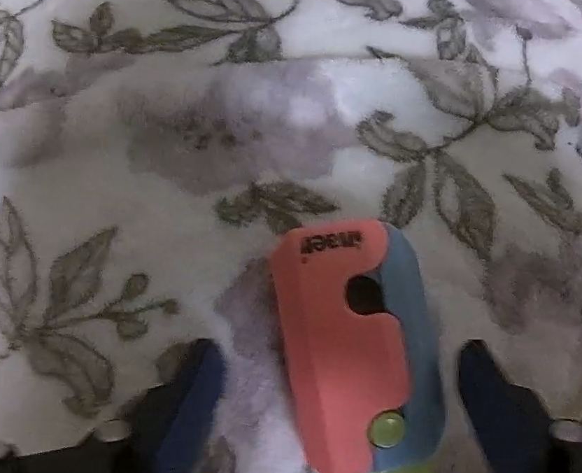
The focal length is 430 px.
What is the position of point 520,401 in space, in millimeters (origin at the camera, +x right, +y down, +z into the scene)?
(50, 37, 81)

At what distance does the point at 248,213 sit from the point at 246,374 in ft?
0.164

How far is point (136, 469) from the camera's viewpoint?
2.78 inches

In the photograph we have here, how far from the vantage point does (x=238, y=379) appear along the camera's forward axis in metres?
0.122

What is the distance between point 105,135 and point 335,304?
9.6 centimetres

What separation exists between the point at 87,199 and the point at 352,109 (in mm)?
98

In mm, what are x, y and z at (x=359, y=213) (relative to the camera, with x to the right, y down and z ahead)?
(22, -8, 139)

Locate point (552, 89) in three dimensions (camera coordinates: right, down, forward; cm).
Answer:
(10.6, -6.1, 14.5)

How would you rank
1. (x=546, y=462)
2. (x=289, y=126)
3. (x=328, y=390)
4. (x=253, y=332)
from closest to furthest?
(x=546, y=462), (x=328, y=390), (x=253, y=332), (x=289, y=126)

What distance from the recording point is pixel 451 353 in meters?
0.127

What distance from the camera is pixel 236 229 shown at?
0.135 m

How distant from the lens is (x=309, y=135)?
146 mm

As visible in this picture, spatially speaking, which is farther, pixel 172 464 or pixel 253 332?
pixel 253 332

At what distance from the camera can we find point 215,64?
15.3cm

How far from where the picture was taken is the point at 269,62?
139 millimetres

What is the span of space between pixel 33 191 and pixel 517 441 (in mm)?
162

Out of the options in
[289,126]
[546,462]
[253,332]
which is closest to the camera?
[546,462]

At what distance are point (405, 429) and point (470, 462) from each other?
37 millimetres

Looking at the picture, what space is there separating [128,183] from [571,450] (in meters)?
0.145

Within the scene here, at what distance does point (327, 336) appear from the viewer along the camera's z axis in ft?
0.353

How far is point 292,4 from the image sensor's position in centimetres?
16.4

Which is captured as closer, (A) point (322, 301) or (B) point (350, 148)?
(A) point (322, 301)

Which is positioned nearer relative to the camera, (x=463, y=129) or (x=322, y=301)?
(x=322, y=301)
